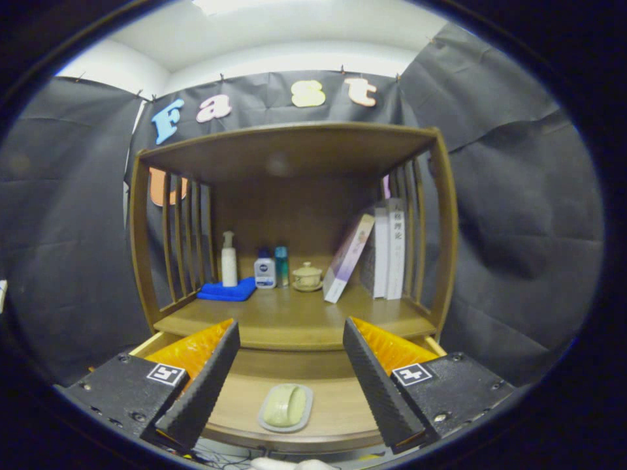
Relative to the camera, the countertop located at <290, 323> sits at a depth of 14.3 in.
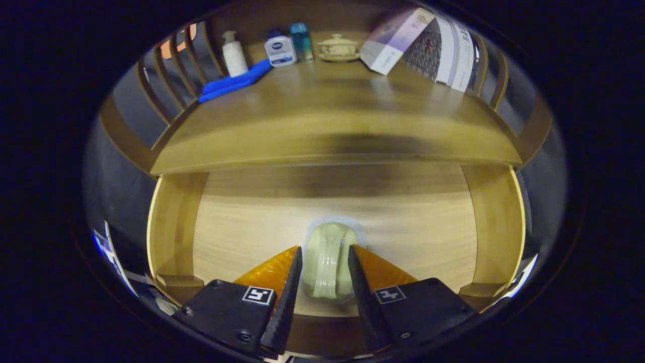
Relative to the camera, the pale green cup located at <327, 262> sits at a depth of 4.9 in.
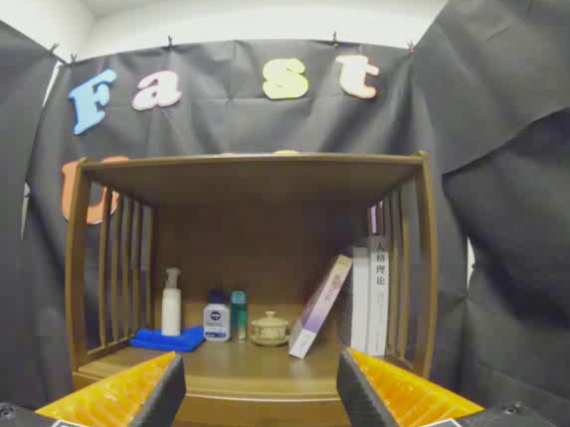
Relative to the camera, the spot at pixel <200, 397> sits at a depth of 14.3 in.
